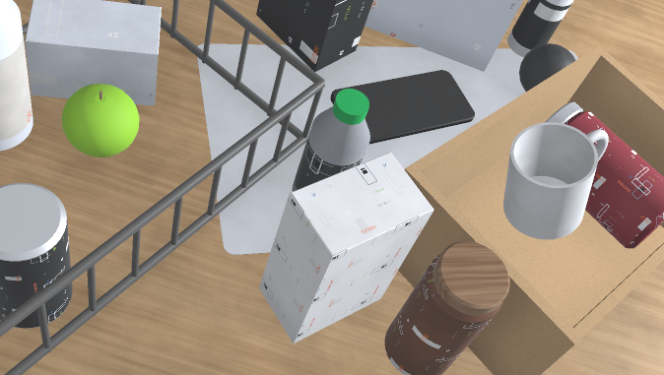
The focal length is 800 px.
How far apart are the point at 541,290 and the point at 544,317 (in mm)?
157

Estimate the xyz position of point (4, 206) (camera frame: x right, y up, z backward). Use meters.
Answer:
(-0.237, -0.013, -0.586)

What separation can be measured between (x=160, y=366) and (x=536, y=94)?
1.416 feet

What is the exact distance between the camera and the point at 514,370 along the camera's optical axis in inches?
27.80

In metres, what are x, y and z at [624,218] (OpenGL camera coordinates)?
(0.287, -0.030, -0.784)

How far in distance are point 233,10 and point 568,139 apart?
0.346 m

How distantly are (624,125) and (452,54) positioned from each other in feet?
0.707

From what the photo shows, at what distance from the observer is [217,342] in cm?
69.4

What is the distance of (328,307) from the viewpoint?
0.679 m

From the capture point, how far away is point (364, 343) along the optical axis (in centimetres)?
72.4

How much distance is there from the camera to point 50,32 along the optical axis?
0.744 m

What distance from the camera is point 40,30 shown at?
0.744 metres

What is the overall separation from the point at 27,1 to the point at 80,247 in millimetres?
309

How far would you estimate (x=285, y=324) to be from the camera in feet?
2.322

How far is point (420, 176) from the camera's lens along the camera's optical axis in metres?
0.690

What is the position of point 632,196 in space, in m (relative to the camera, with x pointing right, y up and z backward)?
(0.294, -0.009, -0.778)

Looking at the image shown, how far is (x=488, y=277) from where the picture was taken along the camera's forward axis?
0.615 metres
